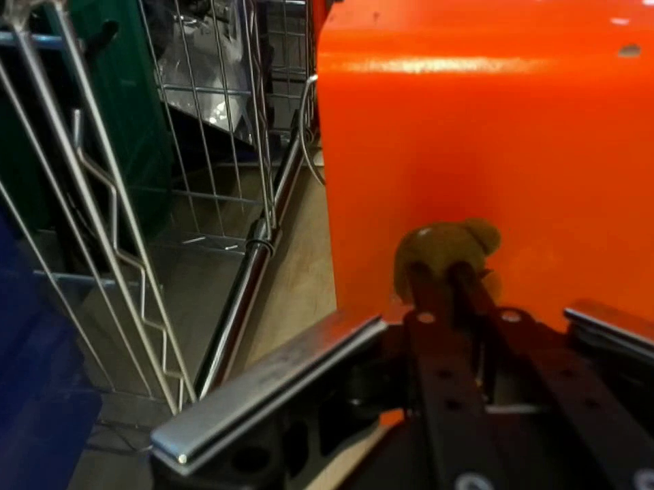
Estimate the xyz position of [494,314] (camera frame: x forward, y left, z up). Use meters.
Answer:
(0.129, -0.044, -0.018)

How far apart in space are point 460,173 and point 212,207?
50.2 centimetres

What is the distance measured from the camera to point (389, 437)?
0.090 metres

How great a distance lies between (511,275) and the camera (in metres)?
0.203

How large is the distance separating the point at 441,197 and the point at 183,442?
127 millimetres

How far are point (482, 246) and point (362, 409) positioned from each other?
8.5cm

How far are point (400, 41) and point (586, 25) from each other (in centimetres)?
5.6

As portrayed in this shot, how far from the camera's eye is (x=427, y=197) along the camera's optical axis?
183mm

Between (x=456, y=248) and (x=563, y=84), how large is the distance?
6.1 cm

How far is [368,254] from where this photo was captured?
208mm

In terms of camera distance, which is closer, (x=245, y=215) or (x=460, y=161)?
(x=460, y=161)

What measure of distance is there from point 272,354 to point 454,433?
4.8cm

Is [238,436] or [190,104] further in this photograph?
[190,104]

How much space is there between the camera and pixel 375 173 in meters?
0.180

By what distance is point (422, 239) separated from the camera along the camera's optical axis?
17.2 cm

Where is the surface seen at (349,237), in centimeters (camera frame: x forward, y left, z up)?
(20.2, -0.9, 0.3)

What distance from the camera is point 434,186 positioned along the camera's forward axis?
0.589ft

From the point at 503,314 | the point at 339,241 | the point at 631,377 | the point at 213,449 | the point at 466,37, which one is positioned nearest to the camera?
the point at 213,449

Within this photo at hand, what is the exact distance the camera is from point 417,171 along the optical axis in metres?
0.176

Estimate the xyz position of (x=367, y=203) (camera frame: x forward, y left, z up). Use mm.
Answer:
(189, -16, 16)

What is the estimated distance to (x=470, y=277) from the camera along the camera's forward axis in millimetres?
154

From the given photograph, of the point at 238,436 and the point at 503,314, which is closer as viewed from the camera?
the point at 238,436

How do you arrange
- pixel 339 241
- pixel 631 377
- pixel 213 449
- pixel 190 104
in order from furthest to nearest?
1. pixel 190 104
2. pixel 339 241
3. pixel 631 377
4. pixel 213 449
